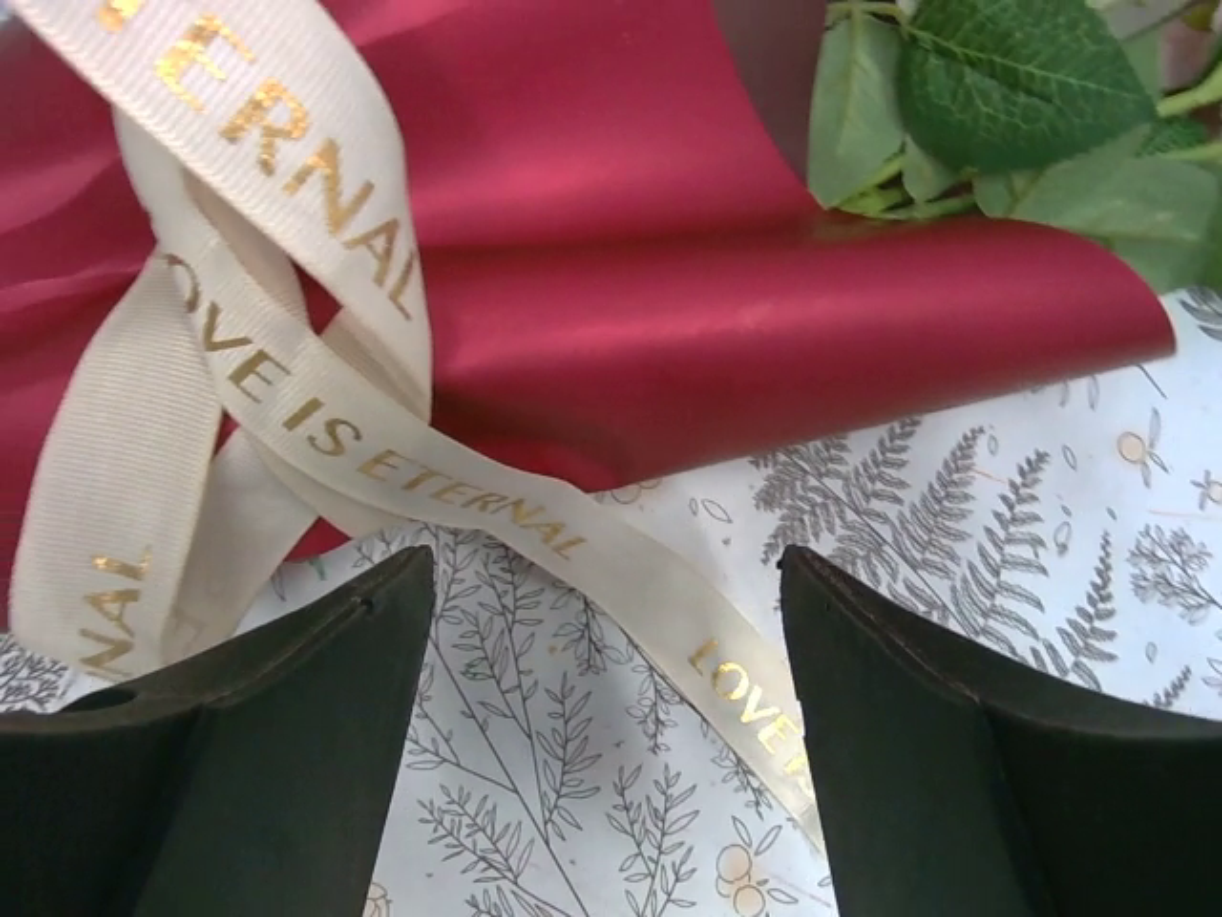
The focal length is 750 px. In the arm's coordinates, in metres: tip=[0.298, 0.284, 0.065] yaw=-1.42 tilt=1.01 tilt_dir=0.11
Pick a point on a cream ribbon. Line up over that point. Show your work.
Cream ribbon: at (252, 115)
Going straight down, the gripper lands at: (597, 564)
Gap right in the image ≈ -0.046 m
Gap up in the image ≈ 0.052 m
Image right, in the arm's axes = (cos(yaw), sin(yaw)) = (cos(-1.42), sin(-1.42)) = (0.150, -0.989)
Image up, in the arm's axes = (-sin(yaw), cos(yaw)) = (0.989, 0.150)
Move = gap right × image right + gap up × image up = -0.046 × (0.150, -0.989) + 0.052 × (0.989, 0.150) = (0.045, 0.053) m
New position = tip + move = (0.298, 0.284) + (0.045, 0.053) = (0.343, 0.337) m
Distance to move = √(0.045² + 0.053²) = 0.070 m
Lined up before moving (within 0.02 m)? 0.070 ≥ 0.02, so no
